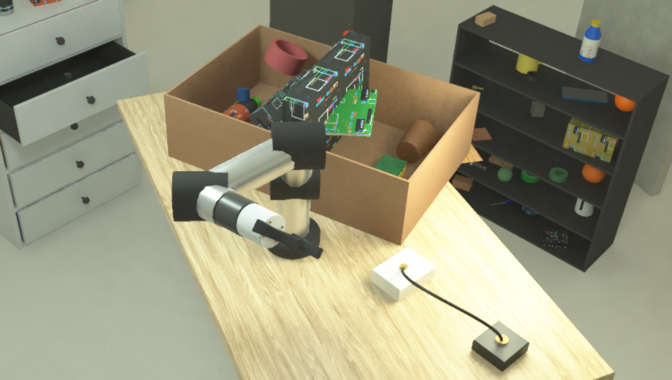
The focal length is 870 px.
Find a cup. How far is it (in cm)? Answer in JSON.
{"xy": [417, 141], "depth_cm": 200.6}
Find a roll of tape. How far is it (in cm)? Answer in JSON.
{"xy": [285, 57], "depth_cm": 206.8}
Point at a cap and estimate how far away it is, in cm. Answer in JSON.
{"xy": [242, 94], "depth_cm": 211.9}
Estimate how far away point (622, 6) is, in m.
3.452
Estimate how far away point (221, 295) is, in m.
1.684
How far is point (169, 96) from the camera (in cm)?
192.0
